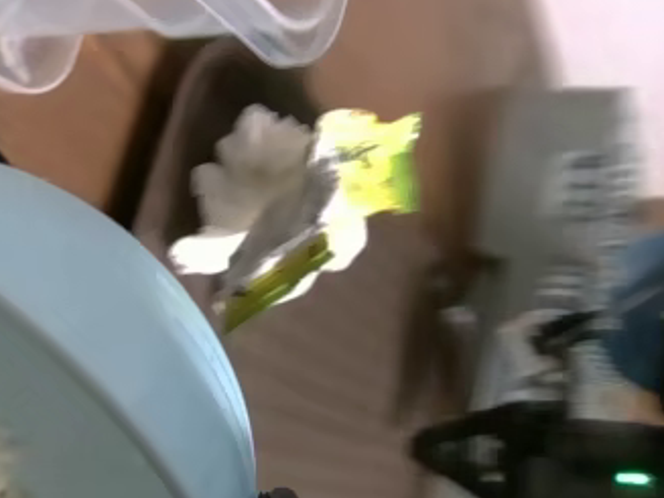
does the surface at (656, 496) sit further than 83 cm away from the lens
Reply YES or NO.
NO
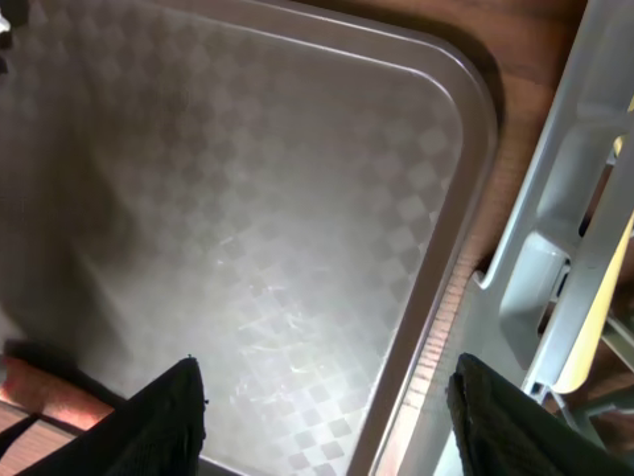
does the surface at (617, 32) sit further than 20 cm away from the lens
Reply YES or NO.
NO
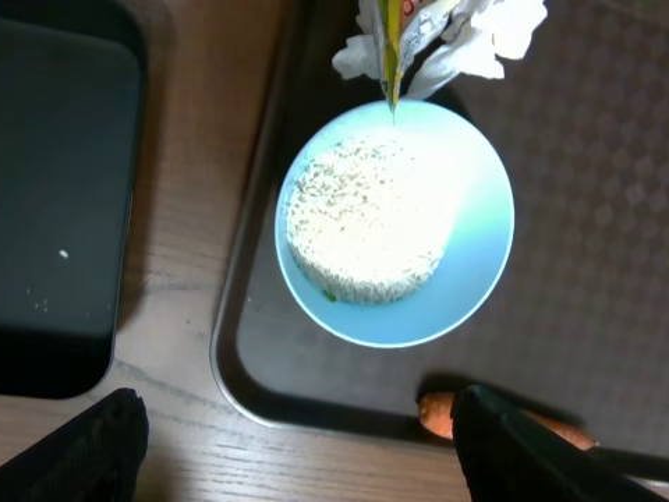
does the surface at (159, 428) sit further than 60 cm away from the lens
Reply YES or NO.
NO
